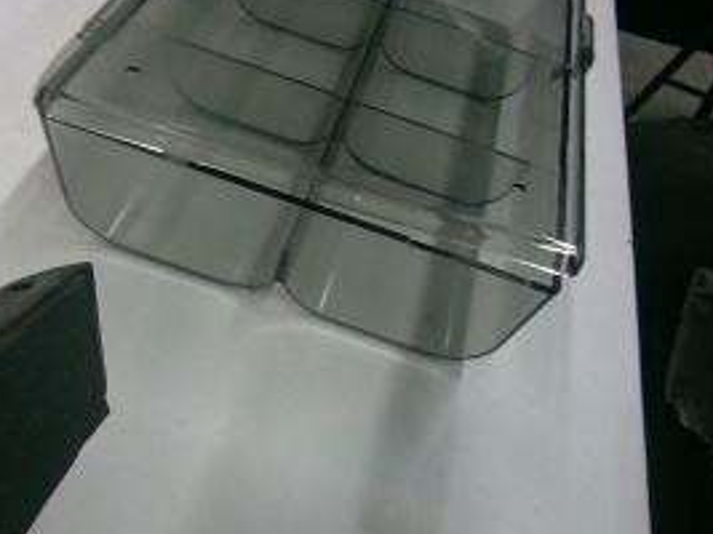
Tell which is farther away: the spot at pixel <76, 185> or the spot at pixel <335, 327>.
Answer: The spot at pixel <335, 327>.
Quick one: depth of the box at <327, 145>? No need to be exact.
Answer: Roughly 183 mm.
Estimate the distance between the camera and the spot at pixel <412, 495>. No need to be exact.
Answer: Roughly 143 mm.
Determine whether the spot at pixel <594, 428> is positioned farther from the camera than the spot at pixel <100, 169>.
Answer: Yes.
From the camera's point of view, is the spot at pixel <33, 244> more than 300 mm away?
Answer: No.
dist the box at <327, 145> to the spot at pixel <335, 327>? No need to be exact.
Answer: Roughly 59 mm.
